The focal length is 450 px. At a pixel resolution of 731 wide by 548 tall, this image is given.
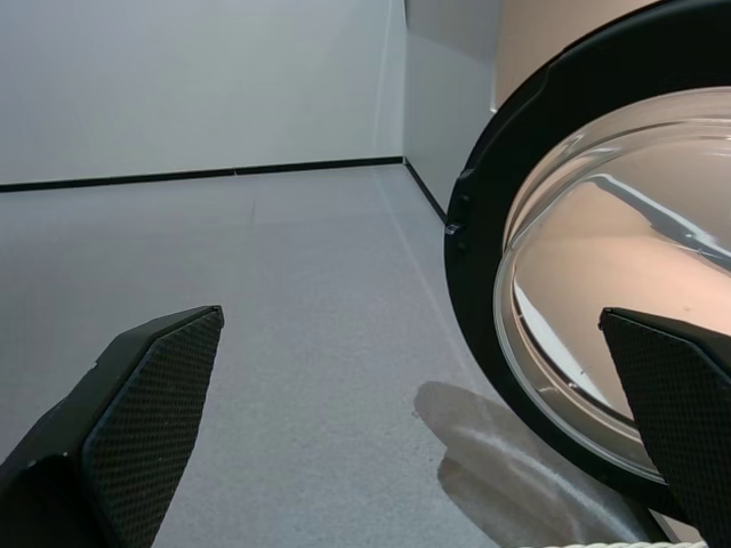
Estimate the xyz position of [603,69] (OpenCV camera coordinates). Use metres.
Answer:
(0.172, -0.152, 0.315)

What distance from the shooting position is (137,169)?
173.2 centimetres

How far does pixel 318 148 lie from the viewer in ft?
5.86

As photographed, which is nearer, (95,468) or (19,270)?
(95,468)

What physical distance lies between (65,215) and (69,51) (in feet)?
1.79

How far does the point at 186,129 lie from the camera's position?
1.67m

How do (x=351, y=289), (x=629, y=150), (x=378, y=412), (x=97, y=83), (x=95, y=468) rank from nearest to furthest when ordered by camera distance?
(x=95, y=468) → (x=629, y=150) → (x=378, y=412) → (x=351, y=289) → (x=97, y=83)

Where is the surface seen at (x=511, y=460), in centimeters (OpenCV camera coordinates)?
(23.3, 28.4, 70.1)

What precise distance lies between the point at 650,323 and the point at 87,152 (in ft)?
6.52

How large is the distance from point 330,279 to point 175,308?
38.6cm

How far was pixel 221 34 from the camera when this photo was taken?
4.937ft

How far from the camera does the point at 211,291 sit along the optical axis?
1126mm

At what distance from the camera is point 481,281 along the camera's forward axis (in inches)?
18.47

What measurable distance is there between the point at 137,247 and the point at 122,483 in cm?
142.3

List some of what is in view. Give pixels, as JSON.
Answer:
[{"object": "black-rimmed glass porthole door", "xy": [594, 264]}]

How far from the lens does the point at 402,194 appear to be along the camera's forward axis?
1.59 metres

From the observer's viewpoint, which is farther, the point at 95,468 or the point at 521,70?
the point at 521,70

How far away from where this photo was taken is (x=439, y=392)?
2.714 feet
